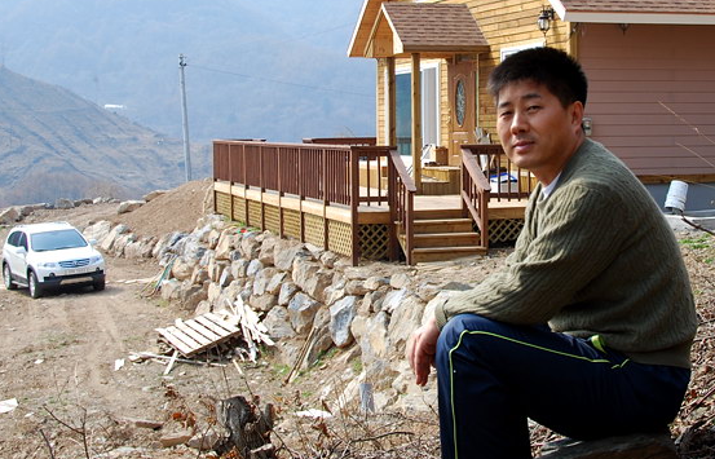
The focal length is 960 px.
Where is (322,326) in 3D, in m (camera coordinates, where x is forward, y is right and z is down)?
(13.45, -0.47, 1.33)

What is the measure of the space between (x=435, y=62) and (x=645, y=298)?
1594 centimetres

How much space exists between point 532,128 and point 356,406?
331 centimetres

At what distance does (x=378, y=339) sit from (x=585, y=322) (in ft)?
27.9

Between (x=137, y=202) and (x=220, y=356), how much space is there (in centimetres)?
1900

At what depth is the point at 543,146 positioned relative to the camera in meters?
3.36

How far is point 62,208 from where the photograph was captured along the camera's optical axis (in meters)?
36.3

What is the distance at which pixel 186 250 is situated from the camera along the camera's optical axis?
20.9 metres

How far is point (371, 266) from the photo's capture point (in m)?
13.4

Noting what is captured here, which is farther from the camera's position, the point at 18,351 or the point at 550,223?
the point at 18,351

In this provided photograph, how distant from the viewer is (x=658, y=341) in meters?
3.27

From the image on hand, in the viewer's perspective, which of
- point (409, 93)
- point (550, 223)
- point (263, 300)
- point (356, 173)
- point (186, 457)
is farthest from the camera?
point (409, 93)

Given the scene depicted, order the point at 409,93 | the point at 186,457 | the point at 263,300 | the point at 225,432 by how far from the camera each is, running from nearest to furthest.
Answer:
the point at 225,432
the point at 186,457
the point at 263,300
the point at 409,93

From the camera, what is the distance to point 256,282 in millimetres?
16218

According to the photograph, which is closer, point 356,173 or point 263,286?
point 356,173

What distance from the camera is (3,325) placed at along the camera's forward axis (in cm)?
1799

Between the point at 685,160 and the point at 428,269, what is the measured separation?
5.32 metres

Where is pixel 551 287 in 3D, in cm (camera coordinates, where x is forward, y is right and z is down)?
(313, 64, 19)

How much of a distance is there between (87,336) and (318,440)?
41.5 ft

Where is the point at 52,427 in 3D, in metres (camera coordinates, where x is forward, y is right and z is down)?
(11.78, -3.56, 2.30)

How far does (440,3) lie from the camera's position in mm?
17650

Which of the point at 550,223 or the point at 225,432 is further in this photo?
the point at 225,432

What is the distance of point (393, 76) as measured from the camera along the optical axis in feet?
56.3
